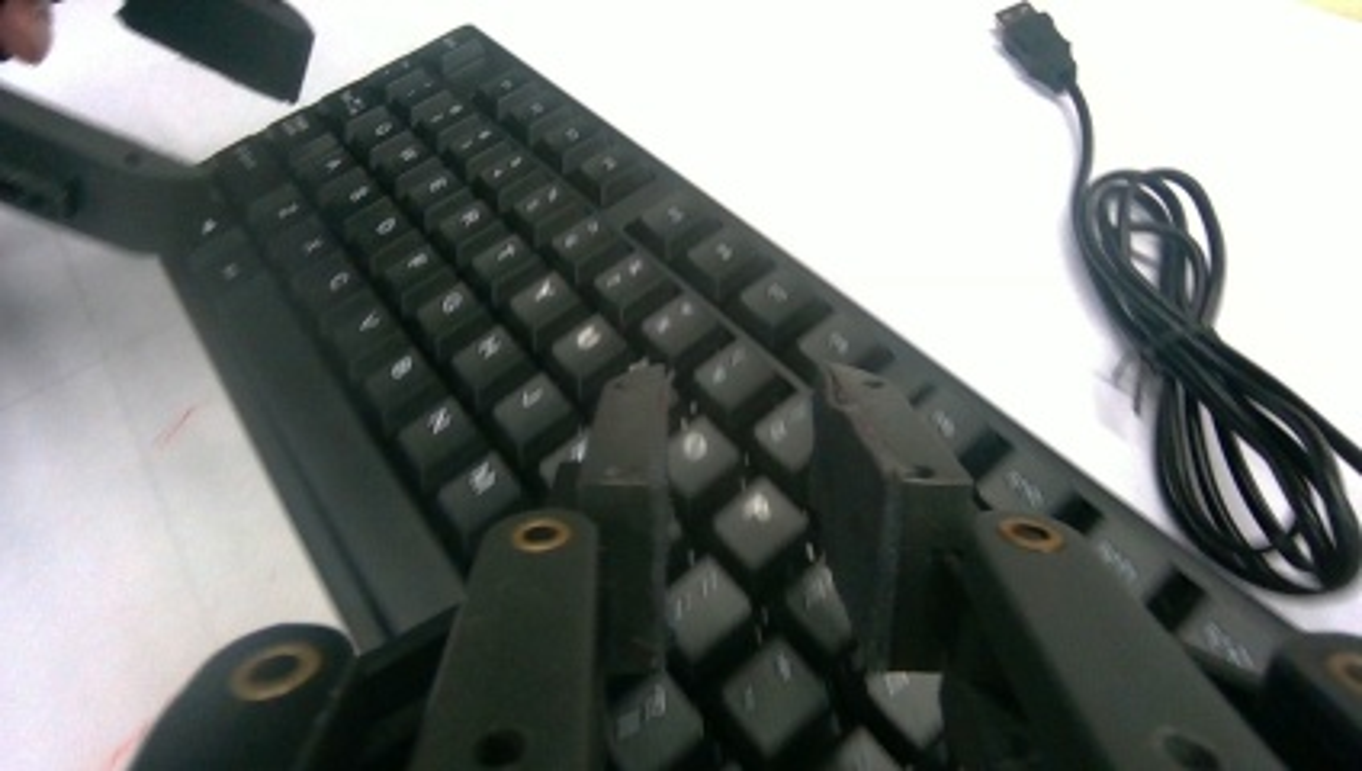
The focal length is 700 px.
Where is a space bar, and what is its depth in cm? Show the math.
Location: (351, 496)
Opposite edges: (280, 488), (364, 434)
Size in pixels = sqrt((364 - 280)^2 + (488 - 434)^2) = 100 px
True size ≈ 2.2 cm
Distance = focal length * true size / size in pixels = 700 * 2.2 / 100 = 15.4 cm
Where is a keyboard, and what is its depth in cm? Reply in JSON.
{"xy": [457, 258], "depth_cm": 18.2}
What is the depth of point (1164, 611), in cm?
10.1
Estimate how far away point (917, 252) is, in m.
0.197
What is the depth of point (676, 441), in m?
0.143
